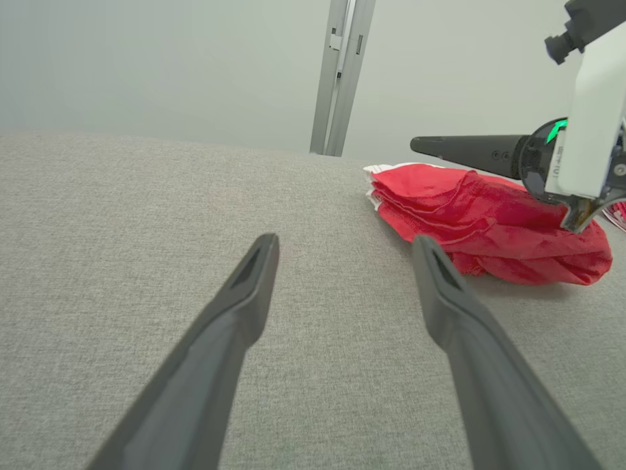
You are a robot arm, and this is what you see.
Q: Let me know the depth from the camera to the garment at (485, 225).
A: roughly 25.5 centimetres
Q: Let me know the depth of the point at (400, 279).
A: roughly 26.7 centimetres
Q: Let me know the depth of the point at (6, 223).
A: roughly 26.0 centimetres
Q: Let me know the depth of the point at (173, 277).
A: roughly 23.9 centimetres
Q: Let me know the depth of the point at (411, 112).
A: roughly 74.7 centimetres
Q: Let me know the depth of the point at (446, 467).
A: roughly 17.3 centimetres
